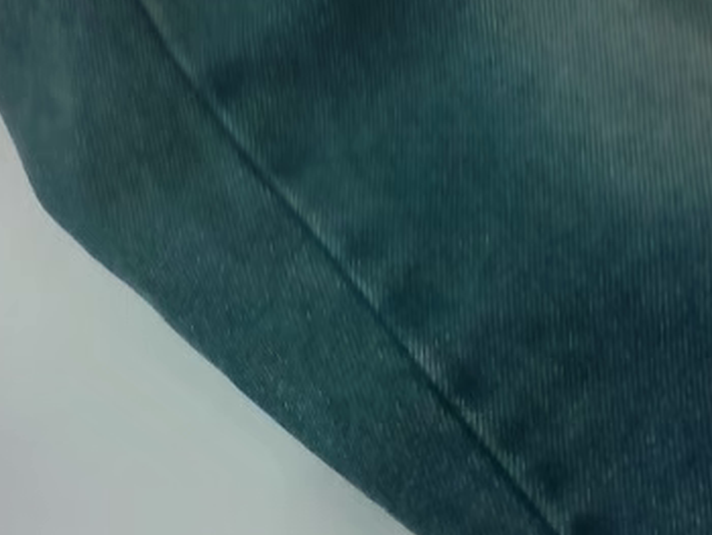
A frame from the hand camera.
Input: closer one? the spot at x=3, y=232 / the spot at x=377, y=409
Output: the spot at x=377, y=409
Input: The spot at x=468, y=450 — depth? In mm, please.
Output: around 233 mm
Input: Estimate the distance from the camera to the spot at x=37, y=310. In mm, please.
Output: around 271 mm
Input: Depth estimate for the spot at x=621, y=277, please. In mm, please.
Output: around 231 mm
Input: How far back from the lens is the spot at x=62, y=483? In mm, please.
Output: around 262 mm
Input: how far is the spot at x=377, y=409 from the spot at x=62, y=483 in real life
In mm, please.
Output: around 74 mm
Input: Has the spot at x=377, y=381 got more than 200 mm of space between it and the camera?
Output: yep
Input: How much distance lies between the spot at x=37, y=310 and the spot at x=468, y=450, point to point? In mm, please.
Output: around 102 mm
